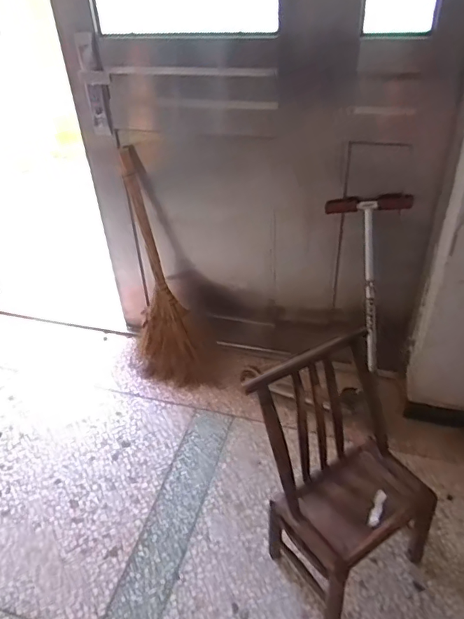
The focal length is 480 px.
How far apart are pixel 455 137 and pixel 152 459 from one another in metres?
1.39

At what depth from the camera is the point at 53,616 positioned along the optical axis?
131.3 centimetres

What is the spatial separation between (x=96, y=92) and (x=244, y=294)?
0.94 m

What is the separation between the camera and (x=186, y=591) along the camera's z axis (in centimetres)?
134.9

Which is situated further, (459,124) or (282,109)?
(282,109)

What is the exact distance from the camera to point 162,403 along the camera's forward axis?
1.88 meters

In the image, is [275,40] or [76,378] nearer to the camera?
[275,40]

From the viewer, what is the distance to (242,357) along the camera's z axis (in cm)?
206.7

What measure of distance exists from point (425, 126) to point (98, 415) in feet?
4.89

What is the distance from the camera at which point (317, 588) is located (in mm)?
1262

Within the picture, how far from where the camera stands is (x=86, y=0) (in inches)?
57.47

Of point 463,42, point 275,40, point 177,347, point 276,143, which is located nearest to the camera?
point 463,42

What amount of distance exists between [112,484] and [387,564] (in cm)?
89.3

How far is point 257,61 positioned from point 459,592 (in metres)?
1.63

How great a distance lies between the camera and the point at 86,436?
178.1cm

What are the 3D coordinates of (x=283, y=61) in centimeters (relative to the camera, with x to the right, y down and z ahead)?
(15.8, -76.4, 148.3)

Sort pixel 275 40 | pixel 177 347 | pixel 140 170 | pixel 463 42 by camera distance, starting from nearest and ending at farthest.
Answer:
pixel 463 42, pixel 275 40, pixel 140 170, pixel 177 347

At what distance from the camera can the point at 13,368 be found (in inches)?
81.12

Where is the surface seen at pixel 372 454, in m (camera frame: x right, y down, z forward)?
(0.386, 0.400, 1.331)

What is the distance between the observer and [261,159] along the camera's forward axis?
1.67 meters

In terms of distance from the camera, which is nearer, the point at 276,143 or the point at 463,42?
the point at 463,42

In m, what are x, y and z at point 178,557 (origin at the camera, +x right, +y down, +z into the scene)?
(-0.158, 0.733, 1.424)

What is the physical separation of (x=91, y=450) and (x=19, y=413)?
0.37m
